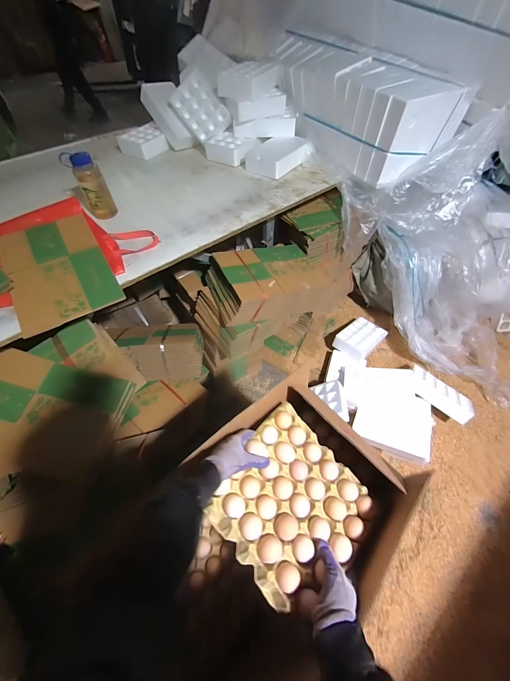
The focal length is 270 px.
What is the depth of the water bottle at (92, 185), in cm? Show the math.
Edge pixels: (78, 152), (106, 219)
Physical size ≈ 26.5 cm
Apparent size = √((106 - 78)² + (219 - 152)²) = 73 px
Depth = focal length × physical size / apparent size = 270 × 26.5 / 73 = 98.0 cm
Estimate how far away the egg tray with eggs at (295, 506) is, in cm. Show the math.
Edge pixels: (297, 414), (200, 560)
Physical size ≈ 36.0 cm
Apparent size = √((297 - 200)² + (560 - 414)²) = 175 px
Depth = focal length × physical size / apparent size = 270 × 36.0 / 175 = 55.5 cm
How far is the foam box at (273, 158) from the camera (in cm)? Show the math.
Edge pixels: (248, 173), (305, 139)
Physical size ≈ 31.0 cm
Apparent size = √((305 - 248)² + (173 - 139)²) = 66 px
Depth = focal length × physical size / apparent size = 270 × 31.0 / 66 = 126.8 cm
